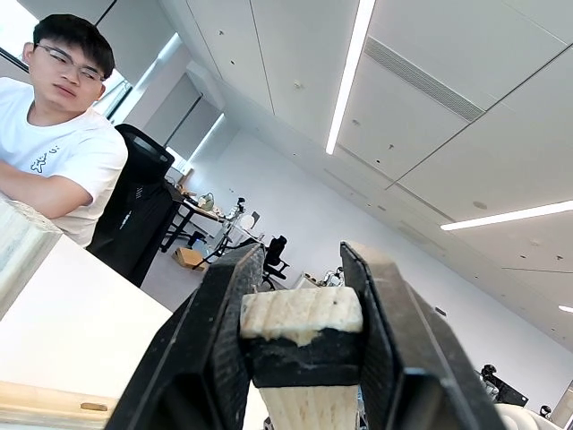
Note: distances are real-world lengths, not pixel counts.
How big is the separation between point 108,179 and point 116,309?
1.647 feet

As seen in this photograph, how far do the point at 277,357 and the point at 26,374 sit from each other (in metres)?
0.431

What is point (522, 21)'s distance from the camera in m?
1.473

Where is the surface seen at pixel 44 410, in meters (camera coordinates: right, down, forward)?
(-0.269, 0.189, 0.284)

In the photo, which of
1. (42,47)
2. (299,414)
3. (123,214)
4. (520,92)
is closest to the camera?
(299,414)

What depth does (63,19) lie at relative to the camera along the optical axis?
71.5 centimetres

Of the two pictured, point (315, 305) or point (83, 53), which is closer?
point (315, 305)

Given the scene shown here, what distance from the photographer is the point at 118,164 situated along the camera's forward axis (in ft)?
2.924

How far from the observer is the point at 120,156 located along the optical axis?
893mm

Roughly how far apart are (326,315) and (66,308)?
0.579 m

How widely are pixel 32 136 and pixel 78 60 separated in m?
0.260

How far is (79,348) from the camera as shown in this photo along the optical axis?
40.8 centimetres

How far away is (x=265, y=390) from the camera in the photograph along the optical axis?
78 mm

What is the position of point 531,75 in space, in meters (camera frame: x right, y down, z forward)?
(1.476, -0.991, 1.687)

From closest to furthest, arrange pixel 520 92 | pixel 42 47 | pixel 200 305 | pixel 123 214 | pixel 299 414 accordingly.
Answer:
1. pixel 200 305
2. pixel 299 414
3. pixel 42 47
4. pixel 123 214
5. pixel 520 92

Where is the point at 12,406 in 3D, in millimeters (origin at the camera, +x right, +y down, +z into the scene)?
(-292, 178, 271)

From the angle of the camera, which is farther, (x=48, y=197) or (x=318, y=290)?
(x=48, y=197)

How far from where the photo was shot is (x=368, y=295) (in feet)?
0.211

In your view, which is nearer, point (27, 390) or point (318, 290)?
point (318, 290)

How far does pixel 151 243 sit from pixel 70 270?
0.695 metres

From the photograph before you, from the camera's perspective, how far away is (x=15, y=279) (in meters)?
0.175

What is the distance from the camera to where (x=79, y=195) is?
0.779 meters
